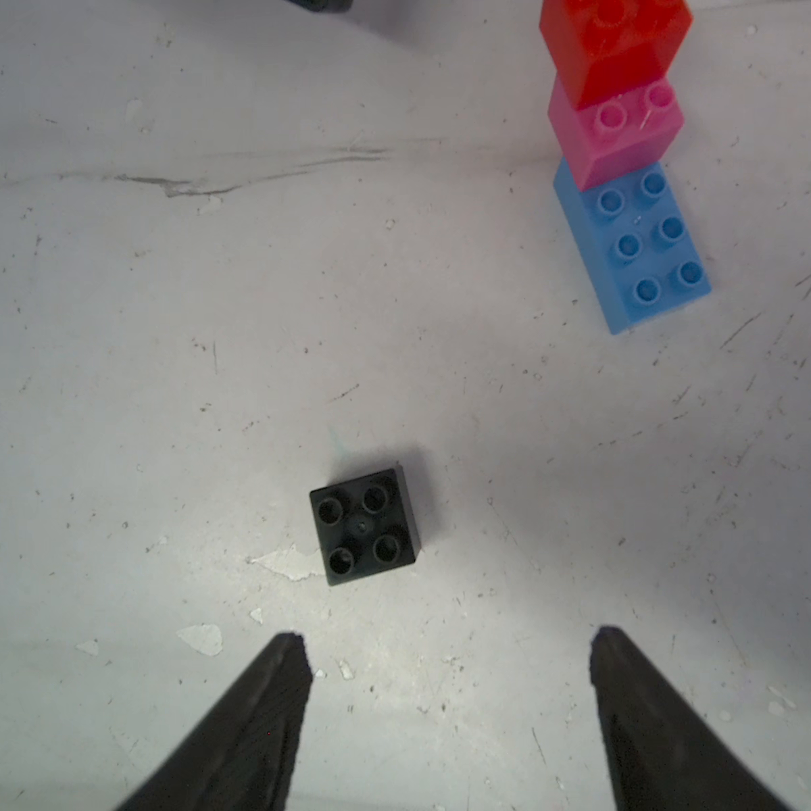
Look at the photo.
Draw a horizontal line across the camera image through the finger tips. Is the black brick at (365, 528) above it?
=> Yep.
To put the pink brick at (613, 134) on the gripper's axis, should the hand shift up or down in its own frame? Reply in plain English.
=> In the gripper frame, pointing straight at the pink brick at (613, 134) requires the gripper to move up.
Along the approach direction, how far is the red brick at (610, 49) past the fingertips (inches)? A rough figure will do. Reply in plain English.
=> For the fingertips to be even with the red brick at (610, 49), the arm must advance 4 in.
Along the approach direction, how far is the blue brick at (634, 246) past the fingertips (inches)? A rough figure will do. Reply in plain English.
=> For the fingertips to be even with the blue brick at (634, 246), the arm must advance 4 in.
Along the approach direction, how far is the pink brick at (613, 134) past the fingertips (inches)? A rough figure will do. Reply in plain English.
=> For the fingertips to be even with the pink brick at (613, 134), the arm must advance 4 in.
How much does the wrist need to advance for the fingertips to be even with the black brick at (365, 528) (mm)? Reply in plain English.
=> In the gripper's forward direction, the gap from the tips to the black brick at (365, 528) measures 61 mm.
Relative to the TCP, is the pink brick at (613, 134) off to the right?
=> Yep
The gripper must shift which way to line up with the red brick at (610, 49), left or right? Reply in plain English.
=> Relative to my fingers, the red brick at (610, 49) is on my right.
